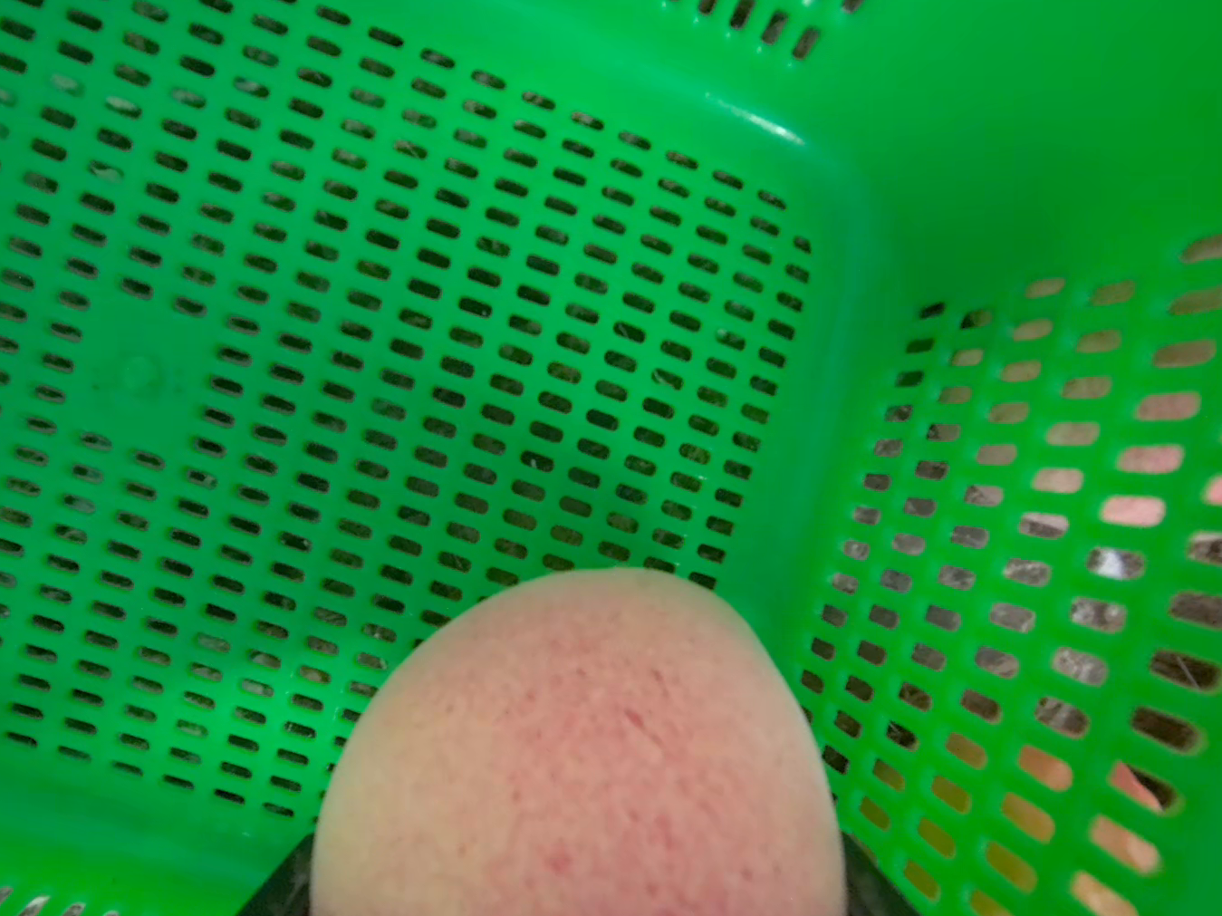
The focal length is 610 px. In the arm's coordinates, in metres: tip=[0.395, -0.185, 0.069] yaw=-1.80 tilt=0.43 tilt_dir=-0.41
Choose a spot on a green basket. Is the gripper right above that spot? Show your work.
Green basket: at (249, 314)
Where the gripper would land: (555, 728)
Error right in the picture ~ -0.067 m
Error up in the picture ~ 0.090 m
Picture right, in the arm's axes = (cos(yaw), sin(yaw)) = (cos(-1.80), sin(-1.80)) = (-0.227, -0.974)
Picture up, in the arm's axes = (-sin(yaw), cos(yaw)) = (0.974, -0.227)
Move = error right * picture right + error up * picture up = -0.067 * (-0.227, -0.974) + 0.090 * (0.974, -0.227) = (0.103, 0.045) m
Goal = tip + move = (0.395, -0.185) + (0.103, 0.045) = (0.498, -0.140) m
Distance to move = sqrt(0.103**2 + 0.045**2) = 0.112 m
Lined up (within 0.02 m)? 0.112 >= 0.02, so no
